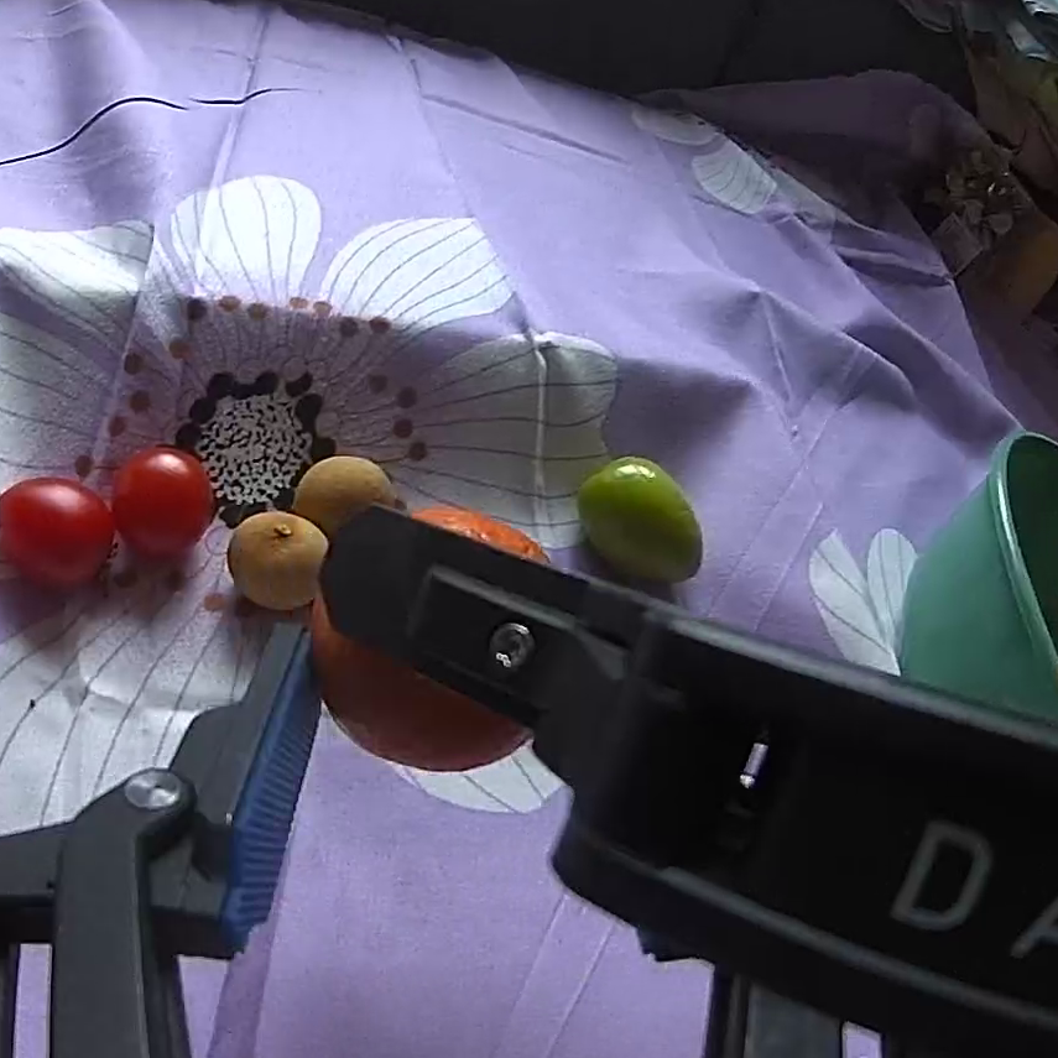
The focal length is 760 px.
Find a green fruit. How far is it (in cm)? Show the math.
Pixel: (640, 521)
Endpoints: (609, 463), (669, 582)
Span in the image = √((669 - 609)² + (582 - 463)²) = 133 px
True span ≈ 4.2 cm
Depth = focal length · true span / span in the image = 760 · 4.2 / 133 = 24.0 cm
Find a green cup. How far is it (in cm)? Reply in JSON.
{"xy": [1053, 537], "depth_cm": 28.7}
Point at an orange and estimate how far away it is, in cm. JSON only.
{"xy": [392, 710], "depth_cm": 10.4}
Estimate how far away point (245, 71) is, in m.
0.350
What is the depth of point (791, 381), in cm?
33.7
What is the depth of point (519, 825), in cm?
17.7
